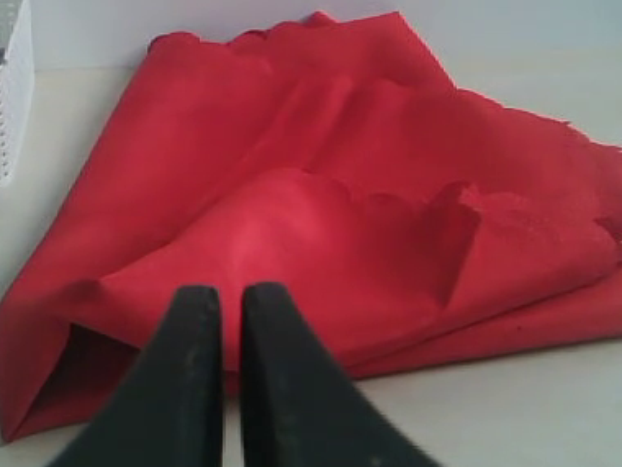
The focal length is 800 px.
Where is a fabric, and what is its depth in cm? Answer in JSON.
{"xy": [439, 225], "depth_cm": 39.0}
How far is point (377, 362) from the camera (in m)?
0.38
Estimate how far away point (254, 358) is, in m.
0.10
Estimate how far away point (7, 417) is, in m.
0.35
